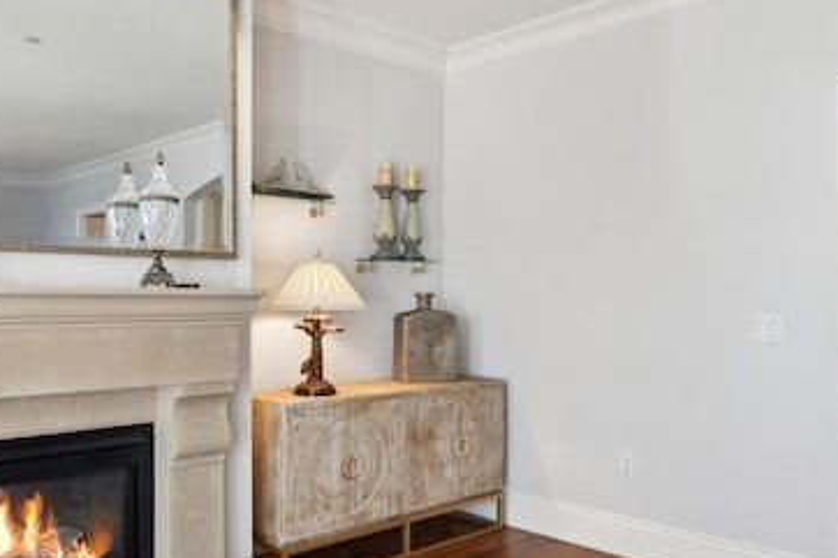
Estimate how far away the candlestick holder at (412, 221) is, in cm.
440.2
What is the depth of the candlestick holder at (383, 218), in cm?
427.3
